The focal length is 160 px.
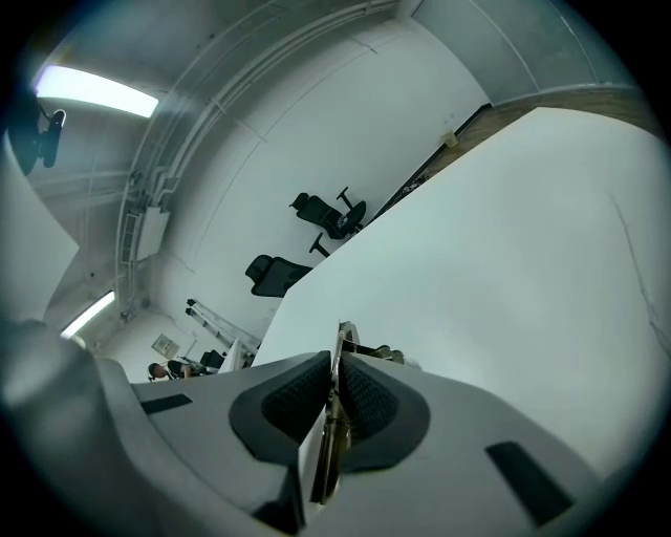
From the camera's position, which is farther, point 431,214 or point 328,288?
point 328,288

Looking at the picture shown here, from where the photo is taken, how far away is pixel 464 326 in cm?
11.3

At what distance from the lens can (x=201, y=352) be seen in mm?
2828

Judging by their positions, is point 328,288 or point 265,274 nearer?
point 328,288

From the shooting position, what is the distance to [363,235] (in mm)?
398

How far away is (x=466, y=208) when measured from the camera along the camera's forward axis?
0.574ft

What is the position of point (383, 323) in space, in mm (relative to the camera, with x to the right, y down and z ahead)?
(60, 63, 190)

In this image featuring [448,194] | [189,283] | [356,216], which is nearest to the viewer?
[448,194]

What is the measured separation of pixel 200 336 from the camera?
282.7 centimetres

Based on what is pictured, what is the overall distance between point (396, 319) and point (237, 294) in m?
3.096

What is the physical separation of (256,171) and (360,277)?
2.473 m

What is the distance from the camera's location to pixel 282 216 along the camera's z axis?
221.6cm

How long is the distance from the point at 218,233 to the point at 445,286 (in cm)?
289.8

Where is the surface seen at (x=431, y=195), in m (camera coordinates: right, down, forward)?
(0.181, -0.147, 0.254)

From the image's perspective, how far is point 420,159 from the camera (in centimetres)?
207.8

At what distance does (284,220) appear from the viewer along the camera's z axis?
224.5 cm

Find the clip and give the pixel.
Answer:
(341, 344)

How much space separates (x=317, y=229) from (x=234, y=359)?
6.495 feet
